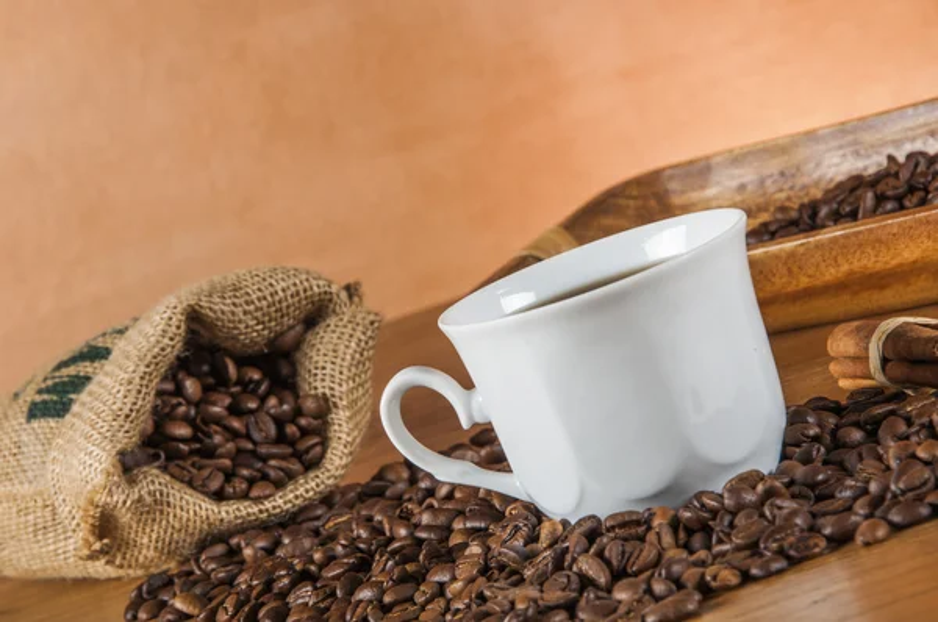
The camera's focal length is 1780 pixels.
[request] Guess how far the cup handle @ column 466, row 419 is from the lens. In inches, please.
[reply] around 18.9 inches
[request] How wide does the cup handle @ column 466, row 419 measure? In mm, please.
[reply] around 26 millimetres
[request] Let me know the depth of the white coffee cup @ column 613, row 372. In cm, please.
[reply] around 44.5 centimetres
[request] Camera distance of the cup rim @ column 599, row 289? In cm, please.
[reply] around 43.9 centimetres
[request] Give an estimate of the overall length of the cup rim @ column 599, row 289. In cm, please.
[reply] around 8.5 centimetres
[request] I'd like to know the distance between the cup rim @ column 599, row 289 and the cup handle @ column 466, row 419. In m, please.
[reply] around 0.063 metres
